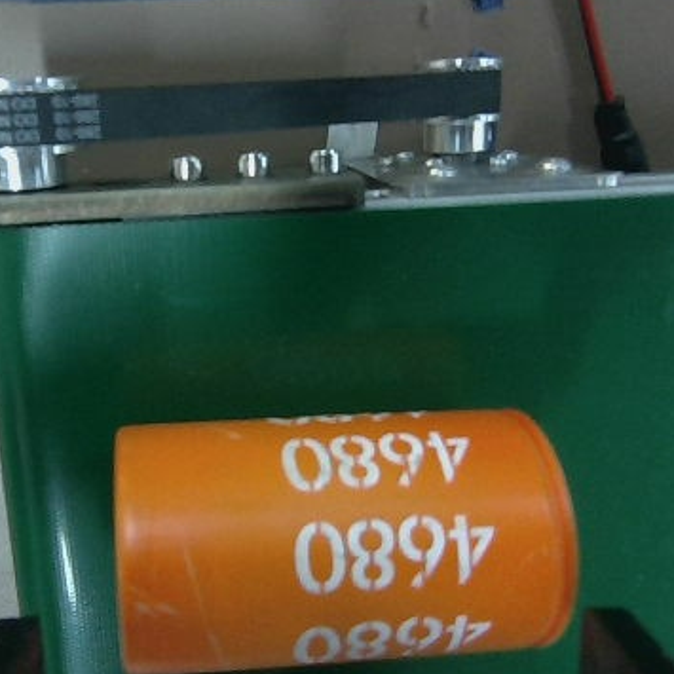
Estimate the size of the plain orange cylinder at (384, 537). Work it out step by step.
True size ≈ 8.1 cm
Opposite edges: (115, 552), (574, 528)
Size in pixels = √((574 - 115)² + (552 - 528)²) = 460 px
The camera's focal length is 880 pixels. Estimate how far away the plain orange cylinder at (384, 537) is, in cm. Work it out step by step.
Depth = focal length · true size / size in pixels = 880 · 8.1 / 460 = 15.5 cm
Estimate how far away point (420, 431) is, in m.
0.164
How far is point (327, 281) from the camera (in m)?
0.179
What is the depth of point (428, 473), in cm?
15.7
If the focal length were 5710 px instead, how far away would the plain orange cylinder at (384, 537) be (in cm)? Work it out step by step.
Depth = focal length · true size / size in pixels = 5710 · 8.1 / 460 = 100.5 cm
